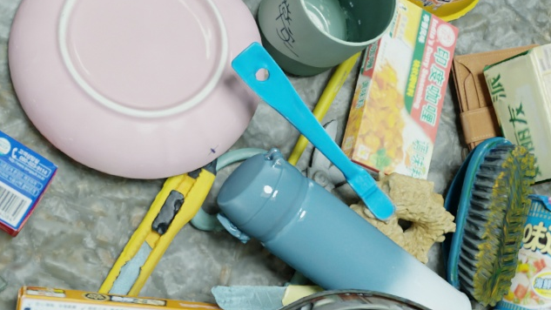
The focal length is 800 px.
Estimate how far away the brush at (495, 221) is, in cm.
68.8
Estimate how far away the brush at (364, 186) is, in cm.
61.8
